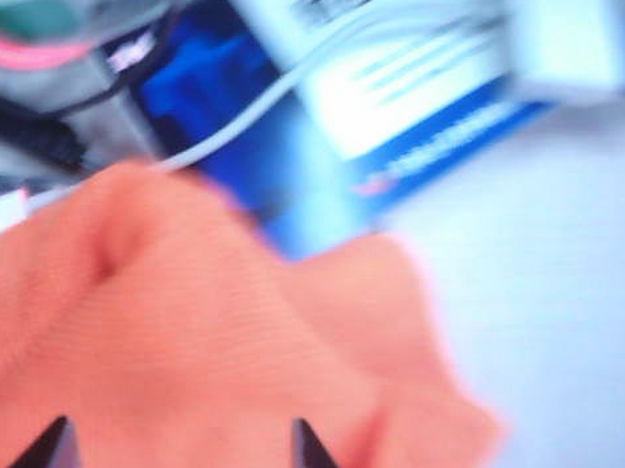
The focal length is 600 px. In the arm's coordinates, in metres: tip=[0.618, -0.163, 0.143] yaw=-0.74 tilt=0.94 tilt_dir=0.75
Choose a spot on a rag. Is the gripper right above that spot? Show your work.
Rag: at (164, 357)
Where the gripper would land: (172, 437)
Offset right in the image ≈ -0.004 m
Offset up in the image ≈ 0.016 m
Image right, in the arm's axes = (cos(yaw), sin(yaw)) = (cos(-0.74), sin(-0.74)) = (0.738, -0.674)
Image up, in the arm's axes = (-sin(yaw), cos(yaw)) = (0.674, 0.738)
Move = offset right × image right + offset up × image up = -0.004 × (0.738, -0.674) + 0.016 × (0.674, 0.738) = (0.008, 0.015) m
New position = tip + move = (0.618, -0.163) + (0.008, 0.015) = (0.626, -0.148) m
Length of the move = √(0.008² + 0.015²) = 0.017 m
Lined up (within 0.02 m)? 0.017 < 0.02, so yes
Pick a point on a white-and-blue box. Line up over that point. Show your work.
White-and-blue box: at (401, 91)
Where the gripper would land: (172, 437)
Offset right in the image ≈ 0.067 m
Offset up in the image ≈ 0.107 m
Image right, in the arm's axes = (cos(yaw), sin(yaw)) = (cos(-0.74), sin(-0.74)) = (0.738, -0.674)
Image up, in the arm's axes = (-sin(yaw), cos(yaw)) = (0.674, 0.738)
Move = offset right × image right + offset up × image up = 0.067 × (0.738, -0.674) + 0.107 × (0.674, 0.738) = (0.122, 0.034) m
New position = tip + move = (0.618, -0.163) + (0.122, 0.034) = (0.740, -0.129) m
Length of the move = √(0.122² + 0.034²) = 0.127 m
Lined up to begin with (within 0.02 m)? 0.127 ≥ 0.02, so no
